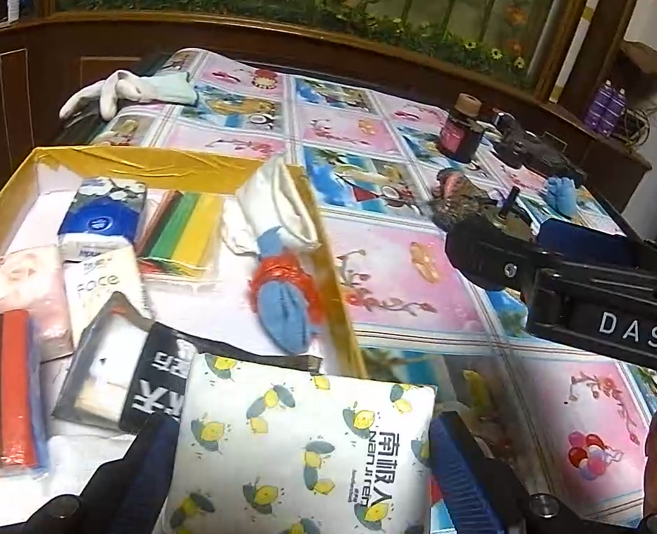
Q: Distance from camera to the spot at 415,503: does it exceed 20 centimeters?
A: No
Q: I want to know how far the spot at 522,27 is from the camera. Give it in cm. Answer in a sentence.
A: The spot at 522,27 has a depth from the camera of 135.3 centimeters.
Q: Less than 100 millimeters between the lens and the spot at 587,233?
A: No
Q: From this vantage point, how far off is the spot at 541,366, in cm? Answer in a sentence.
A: The distance from the camera to the spot at 541,366 is 30.7 centimeters.
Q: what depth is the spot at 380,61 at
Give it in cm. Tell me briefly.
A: The spot at 380,61 sits 132.5 centimeters from the camera.
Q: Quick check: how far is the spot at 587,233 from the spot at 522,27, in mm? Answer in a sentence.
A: The actual distance between the spot at 587,233 and the spot at 522,27 is close to 1584 millimeters.
